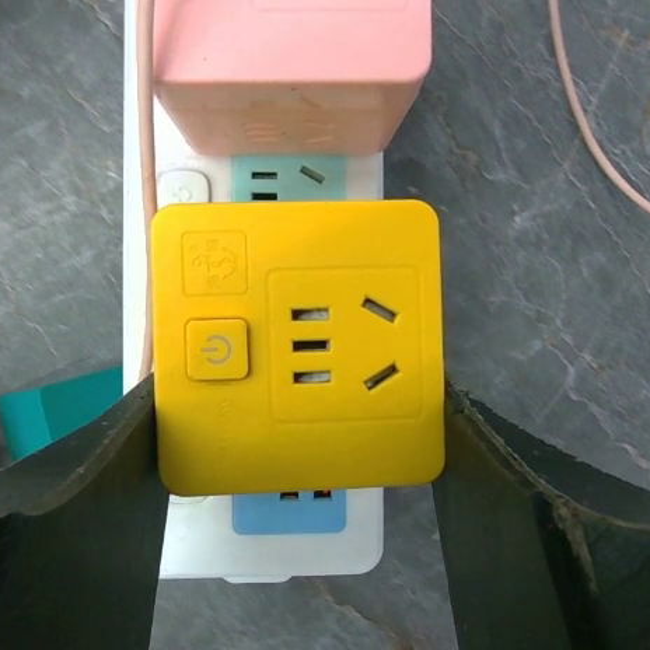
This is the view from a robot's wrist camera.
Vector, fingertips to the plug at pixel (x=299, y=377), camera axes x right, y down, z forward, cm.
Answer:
(-0.1, -0.4, -2.7)
